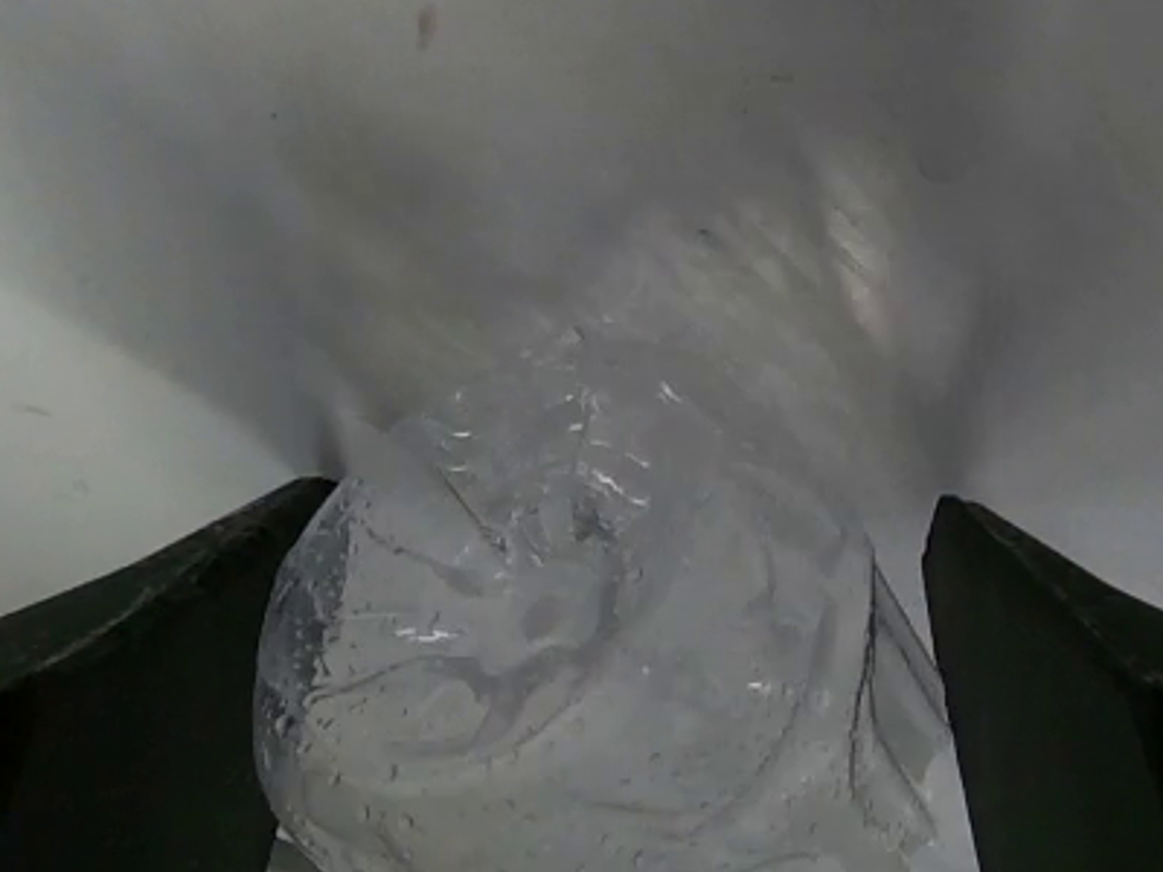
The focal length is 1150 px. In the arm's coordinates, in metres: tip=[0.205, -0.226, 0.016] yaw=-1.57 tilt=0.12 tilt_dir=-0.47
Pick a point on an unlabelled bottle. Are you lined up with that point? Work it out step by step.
Unlabelled bottle: at (617, 780)
Spot straight below the gripper: (631, 507)
Gap right in the image ≈ -0.003 m
Gap up in the image ≈ -0.032 m
Image right, in the arm's axes = (cos(yaw), sin(yaw)) = (cos(-1.57), sin(-1.57)) = (0.001, -1.000)
Image up, in the arm's axes = (-sin(yaw), cos(yaw)) = (1.000, 0.001)
Move = gap right × image right + gap up × image up = -0.003 × (0.001, -1.000) + (-0.032) × (1.000, 0.001) = (-0.032, 0.003) m
Goal = tip + move = (0.205, -0.226) + (-0.032, 0.003) = (0.173, -0.223) m
Distance to move = √((-0.032)² + 0.003²) = 0.032 m
Lined up (within 0.02 m)? 0.032 ≥ 0.02, so no
